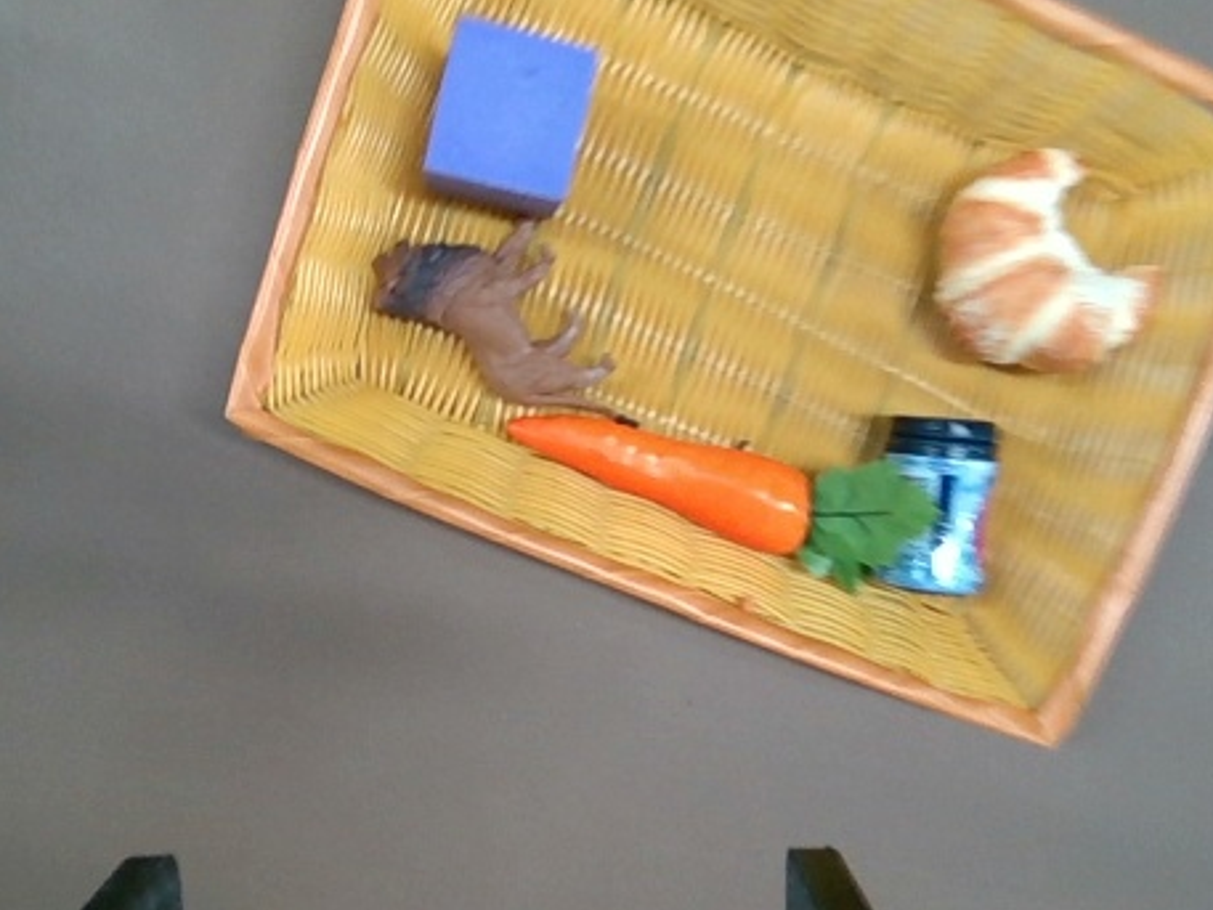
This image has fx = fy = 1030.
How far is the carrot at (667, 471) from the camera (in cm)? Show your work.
Real size ≈ 14.1 cm
Opposite edges: (512, 420), (810, 519)
Apparent size = √((810 − 512)² + (519 − 420)²) = 314 px
Distance from the camera = focal length × real size / apparent size = 1030 × 14.1 / 314 = 46.3 cm
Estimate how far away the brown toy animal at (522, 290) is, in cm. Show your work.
Real size ≈ 5.9 cm
Opposite edges: (473, 360), (550, 252)
Apparent size = √((550 − 473)² + (360 − 252)²) = 133 px
Distance from the camera = focal length × real size / apparent size = 1030 × 5.9 / 133 = 45.7 cm
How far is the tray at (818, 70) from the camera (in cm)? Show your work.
Real size ≈ 39.6 cm
Opposite edges: (321, 84), (1205, 432)
Apparent size = √((1205 − 321)² + (432 − 84)²) = 950 px
Distance from the camera = focal length × real size / apparent size = 1030 × 39.6 / 950 = 42.9 cm
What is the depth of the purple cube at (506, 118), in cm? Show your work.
Real size ≈ 5.7 cm
Opposite edges: (440, 102), (579, 136)
Apparent size = √((579 − 440)² + (136 − 102)²) = 143 px
Distance from the camera = focal length × real size / apparent size = 1030 × 5.7 / 143 = 41.1 cm
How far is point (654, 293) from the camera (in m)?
0.484
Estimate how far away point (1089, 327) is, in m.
0.445
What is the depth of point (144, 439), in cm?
48.4
